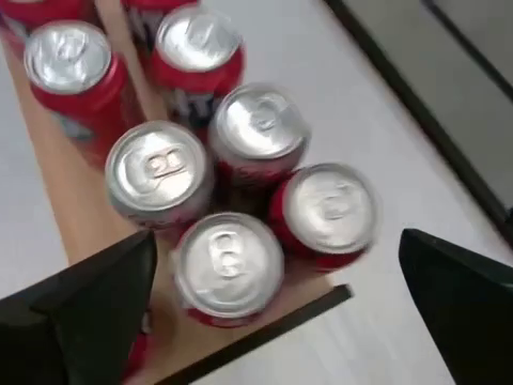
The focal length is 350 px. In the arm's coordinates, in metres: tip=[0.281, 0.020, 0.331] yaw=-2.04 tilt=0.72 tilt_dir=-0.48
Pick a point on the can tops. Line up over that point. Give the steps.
Can tops: at (226, 257)
Where the gripper would land: (265, 279)
Offset right in the picture ≈ -0.020 m
Offset up in the picture ≈ 0.011 m
Picture right, in the arm's axes = (cos(yaw), sin(yaw)) = (cos(-2.04), sin(-2.04)) = (-0.452, -0.892)
Picture up, in the arm's axes = (-sin(yaw), cos(yaw)) = (0.892, -0.452)
Move = offset right × picture right + offset up × picture up = -0.020 × (-0.452, -0.892) + 0.011 × (0.892, -0.452) = (0.019, 0.013) m
New position = tip + move = (0.281, 0.020) + (0.019, 0.013) = (0.300, 0.033) m
Distance to move = √(0.019² + 0.013²) = 0.023 m
Lined up already (within 0.02 m)? 0.023 ≥ 0.02, so no
